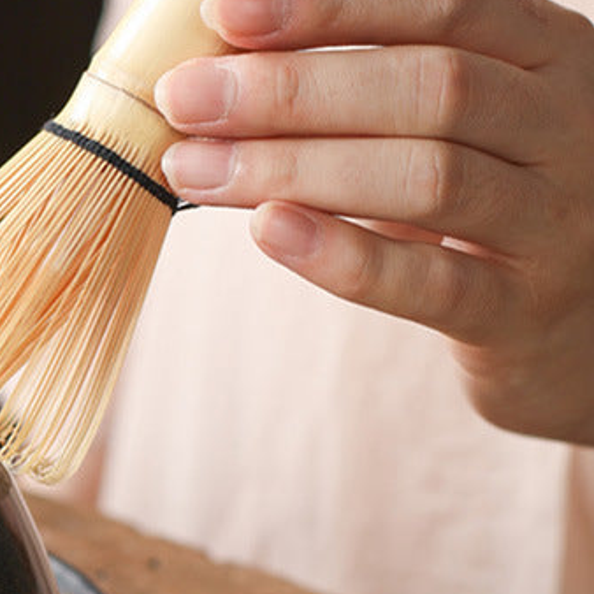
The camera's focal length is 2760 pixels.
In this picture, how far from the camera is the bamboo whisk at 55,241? 501 mm
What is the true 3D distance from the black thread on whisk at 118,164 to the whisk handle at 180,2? 31 mm
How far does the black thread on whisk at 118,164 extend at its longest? 31 mm
